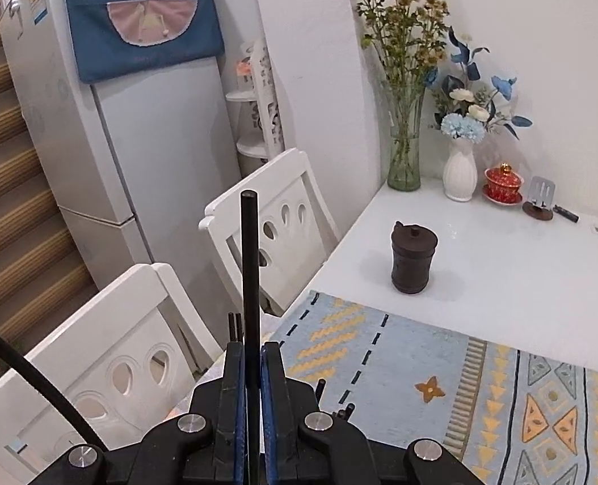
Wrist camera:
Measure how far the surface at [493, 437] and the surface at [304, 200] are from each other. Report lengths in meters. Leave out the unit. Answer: 0.629
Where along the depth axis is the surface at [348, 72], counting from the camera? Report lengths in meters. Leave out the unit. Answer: 0.748
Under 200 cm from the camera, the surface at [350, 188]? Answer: Yes.
